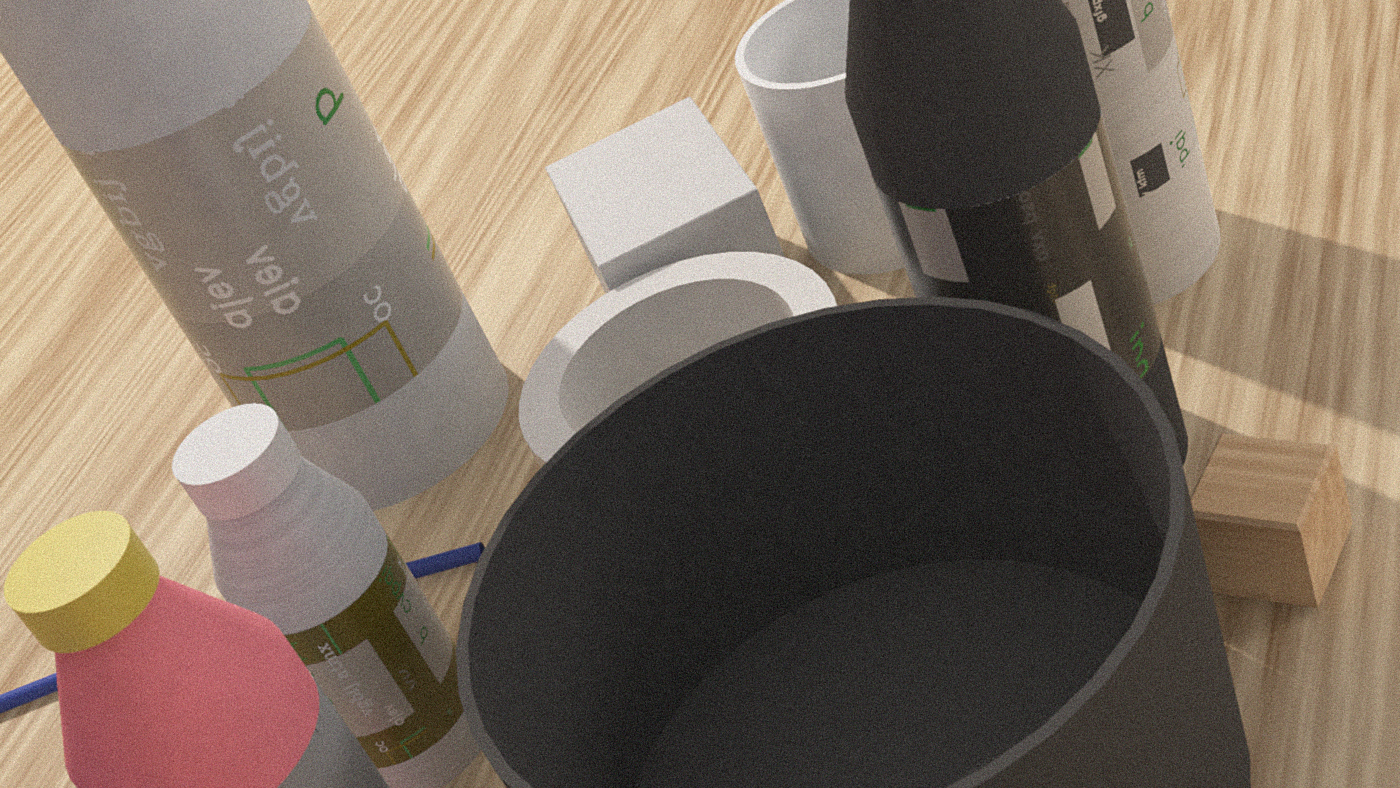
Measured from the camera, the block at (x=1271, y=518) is 491 mm away.
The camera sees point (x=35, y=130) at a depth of 1027 mm.
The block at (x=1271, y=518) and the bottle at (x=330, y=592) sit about 241 mm from each other.
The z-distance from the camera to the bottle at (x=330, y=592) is 519 mm.
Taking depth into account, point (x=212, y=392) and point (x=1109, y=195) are 400 mm apart.
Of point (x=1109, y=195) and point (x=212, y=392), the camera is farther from point (x=212, y=392).
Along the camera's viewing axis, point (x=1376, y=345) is 568 mm out.
